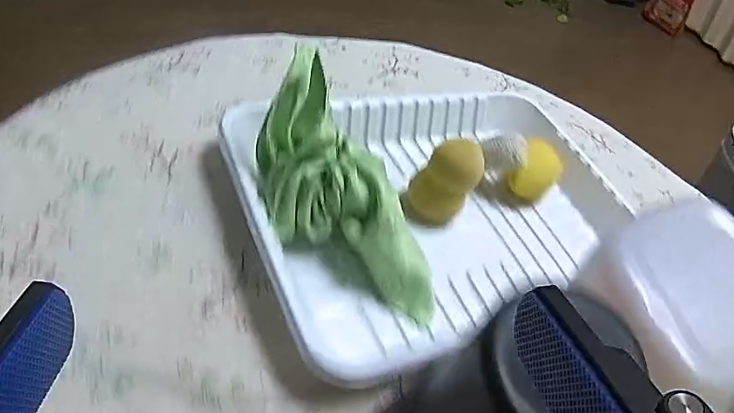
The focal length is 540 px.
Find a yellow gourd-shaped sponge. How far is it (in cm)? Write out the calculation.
Position in the image: (442, 183)
Opposite edges: (418, 219), (473, 141)
Span in pixels = √((473 - 418)² + (219 - 141)²) = 95 px
Actual span ≈ 6.0 cm
Depth = focal length · actual span / span in pixels = 540 · 6.0 / 95 = 34.1 cm
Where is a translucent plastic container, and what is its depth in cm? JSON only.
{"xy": [703, 301], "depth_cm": 15.9}
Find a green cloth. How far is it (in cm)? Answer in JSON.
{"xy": [326, 191], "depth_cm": 28.7}
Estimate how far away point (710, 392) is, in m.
0.133
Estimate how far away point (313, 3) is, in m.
1.616
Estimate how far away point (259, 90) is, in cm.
42.2
